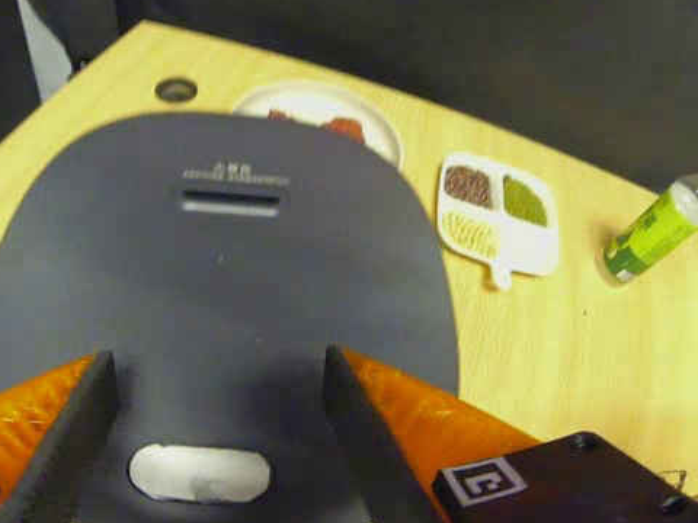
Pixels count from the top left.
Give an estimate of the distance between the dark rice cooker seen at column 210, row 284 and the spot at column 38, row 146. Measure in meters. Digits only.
0.399

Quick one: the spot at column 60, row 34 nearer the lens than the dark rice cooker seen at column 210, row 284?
No.

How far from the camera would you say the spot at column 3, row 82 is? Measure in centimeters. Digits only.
76.2

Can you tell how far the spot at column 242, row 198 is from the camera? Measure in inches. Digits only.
9.0

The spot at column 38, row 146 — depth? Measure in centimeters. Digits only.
42.7

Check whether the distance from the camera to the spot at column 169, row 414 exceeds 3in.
Yes.

